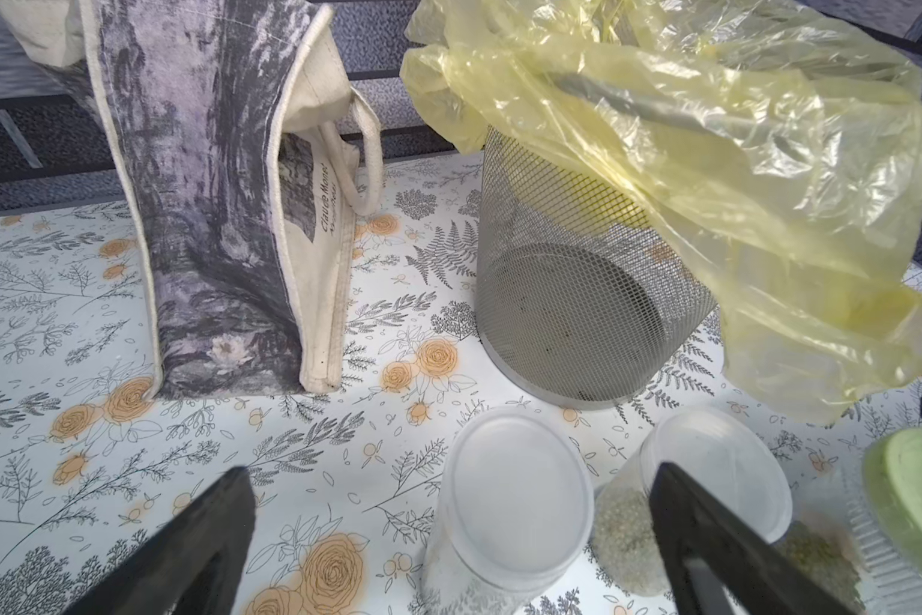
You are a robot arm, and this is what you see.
**Question:** If this photo were flipped left to right, would the white-lidded jar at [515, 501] appear to the left or right of the tote?
1) right
2) left
**Answer:** 2

**Question:** If the tote is going to bump into the white-lidded jar by moving sideways, it has to move which way in the picture, right or left?
1) right
2) left
**Answer:** 1

**Question:** Stretching a string straight from the camera to each, which of the white-lidded jar or the tote needs less string?
1) the white-lidded jar
2) the tote
**Answer:** 1

**Question:** Rejecting the object shown higher in the frame, which of the tote or the white-lidded jar would be chosen?
1) the tote
2) the white-lidded jar
**Answer:** 2

**Question:** If the camera focused exactly on the white-lidded jar, would the tote be blurred because it lies in front of the focus or behind the focus?
1) in front of the focus
2) behind the focus
**Answer:** 2

